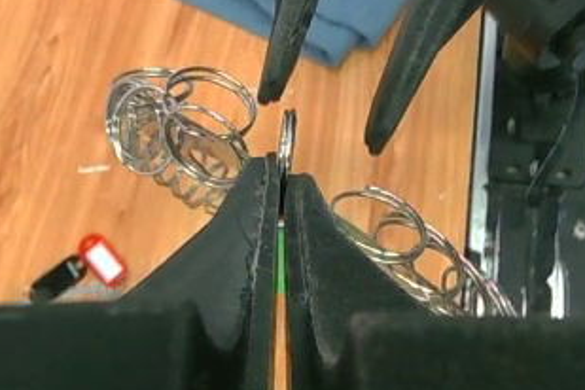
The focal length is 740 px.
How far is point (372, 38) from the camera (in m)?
0.595
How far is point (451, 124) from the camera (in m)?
0.574
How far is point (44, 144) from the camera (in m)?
0.614
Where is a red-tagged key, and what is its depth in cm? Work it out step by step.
Pixel: (97, 250)
Edges: (83, 239), (123, 280)
Apparent size = sqrt((123 - 83)^2 + (280 - 239)^2) = 57 px
Physical size ≈ 4.5 cm
Depth = focal length * physical size / apparent size = 740 * 4.5 / 57 = 58.4 cm
